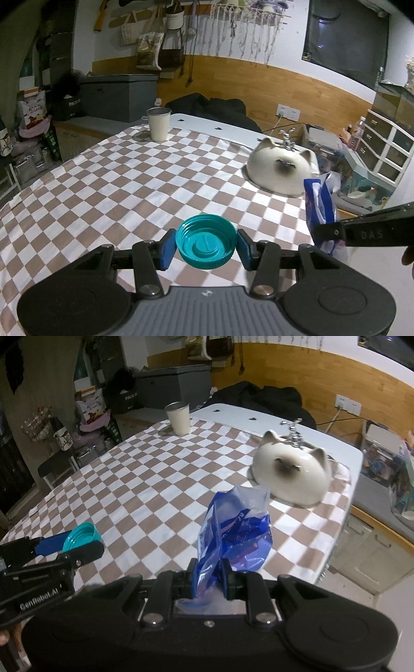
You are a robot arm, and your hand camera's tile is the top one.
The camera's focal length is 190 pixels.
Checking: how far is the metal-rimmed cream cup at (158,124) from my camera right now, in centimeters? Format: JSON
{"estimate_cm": 58.4}
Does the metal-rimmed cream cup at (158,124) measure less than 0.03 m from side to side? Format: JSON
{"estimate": false}
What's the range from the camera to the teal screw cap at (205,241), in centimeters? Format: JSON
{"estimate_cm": 13.5}
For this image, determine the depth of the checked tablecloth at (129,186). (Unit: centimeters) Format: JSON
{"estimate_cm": 42.4}
